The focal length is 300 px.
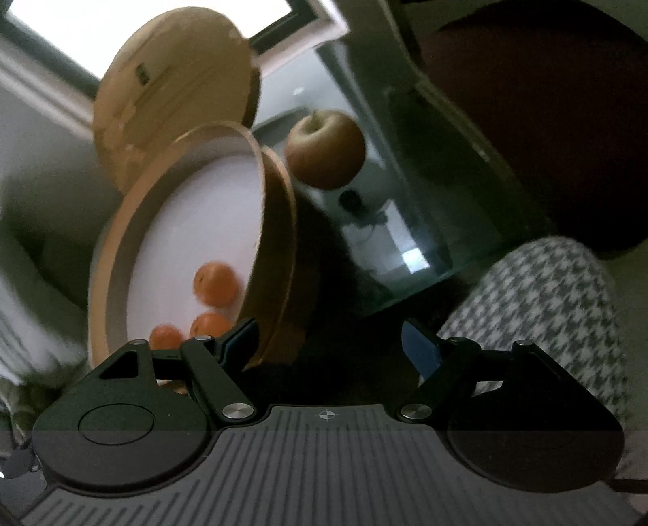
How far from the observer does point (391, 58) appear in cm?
37.1

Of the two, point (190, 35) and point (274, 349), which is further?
point (190, 35)

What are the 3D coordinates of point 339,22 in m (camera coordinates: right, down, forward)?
(0.015, -0.439, 0.431)

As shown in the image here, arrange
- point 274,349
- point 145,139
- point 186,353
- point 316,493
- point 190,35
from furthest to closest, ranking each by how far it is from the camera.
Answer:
point 145,139
point 190,35
point 274,349
point 186,353
point 316,493

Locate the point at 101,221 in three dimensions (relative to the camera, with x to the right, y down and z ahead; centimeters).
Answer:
(-57.6, -9.9, 59.5)

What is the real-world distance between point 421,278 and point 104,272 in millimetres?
455

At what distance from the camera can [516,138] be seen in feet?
0.743

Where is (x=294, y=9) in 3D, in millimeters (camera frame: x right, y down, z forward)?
(-75, -502, 449)

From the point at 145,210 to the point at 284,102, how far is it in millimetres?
277

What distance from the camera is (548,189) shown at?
205 mm

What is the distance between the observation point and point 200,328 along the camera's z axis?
24.3 centimetres

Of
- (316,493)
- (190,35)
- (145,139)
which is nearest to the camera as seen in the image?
(316,493)

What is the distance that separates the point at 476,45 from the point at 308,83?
0.257 meters

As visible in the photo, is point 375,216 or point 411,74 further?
point 411,74

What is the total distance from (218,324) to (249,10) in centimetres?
59.3

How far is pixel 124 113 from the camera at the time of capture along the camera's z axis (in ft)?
1.292

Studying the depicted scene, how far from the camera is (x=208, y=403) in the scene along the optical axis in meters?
0.062

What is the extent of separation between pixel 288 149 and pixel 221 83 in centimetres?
22.4

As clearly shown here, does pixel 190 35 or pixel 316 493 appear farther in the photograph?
pixel 190 35

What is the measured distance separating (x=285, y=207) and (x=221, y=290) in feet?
0.332

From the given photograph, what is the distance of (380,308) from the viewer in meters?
0.244

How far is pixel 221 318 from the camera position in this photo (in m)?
0.265

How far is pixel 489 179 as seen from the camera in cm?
24.3
